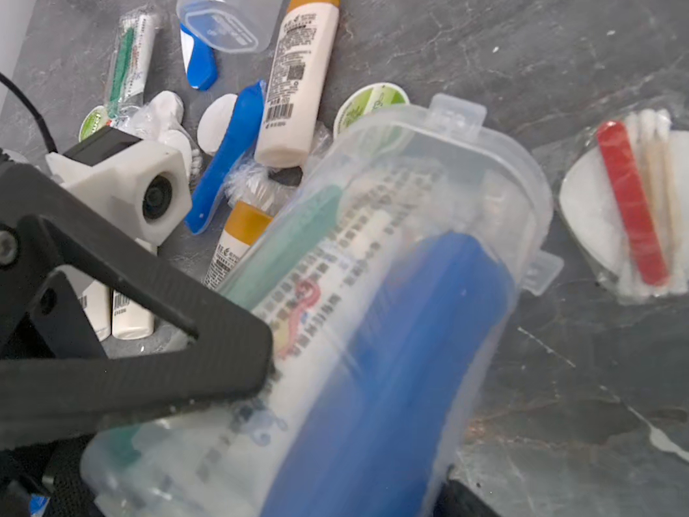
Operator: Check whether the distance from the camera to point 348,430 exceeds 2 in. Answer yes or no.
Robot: Yes.
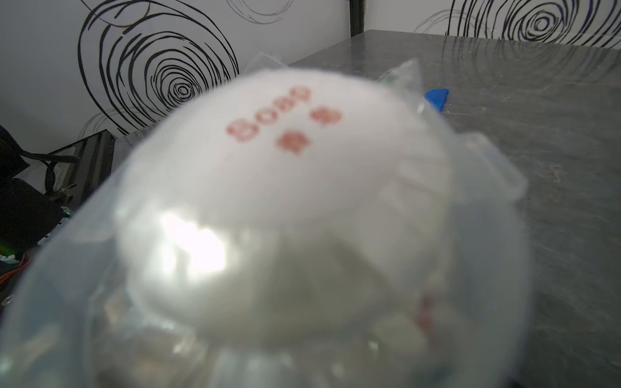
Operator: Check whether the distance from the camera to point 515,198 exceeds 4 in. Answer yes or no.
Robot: Yes.
